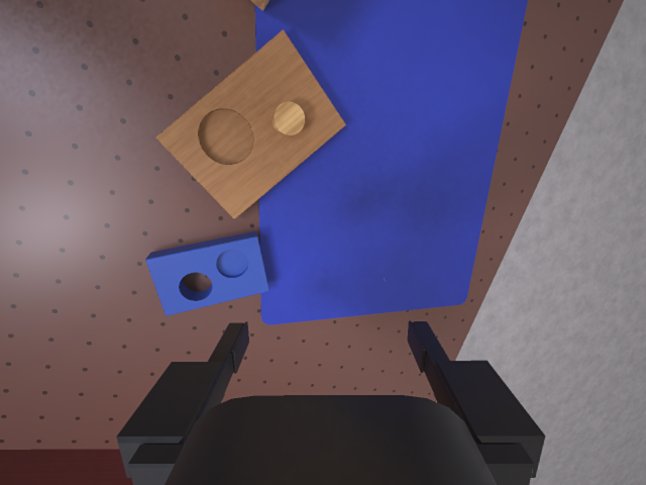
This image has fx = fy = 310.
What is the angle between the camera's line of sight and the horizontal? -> Approx. 67°.
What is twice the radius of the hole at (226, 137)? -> Approx. 35 mm.
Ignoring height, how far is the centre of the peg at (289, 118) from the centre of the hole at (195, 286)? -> Approx. 134 mm.
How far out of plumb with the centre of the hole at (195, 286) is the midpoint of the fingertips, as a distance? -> Approx. 72 mm.
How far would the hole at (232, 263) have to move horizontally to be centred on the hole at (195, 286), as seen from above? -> Approx. 31 mm.
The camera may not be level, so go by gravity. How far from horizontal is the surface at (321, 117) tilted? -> Approx. 0°.
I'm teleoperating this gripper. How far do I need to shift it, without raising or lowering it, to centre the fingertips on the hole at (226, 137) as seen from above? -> Approx. 91 mm.
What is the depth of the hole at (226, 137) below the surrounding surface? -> Approx. 6 mm.
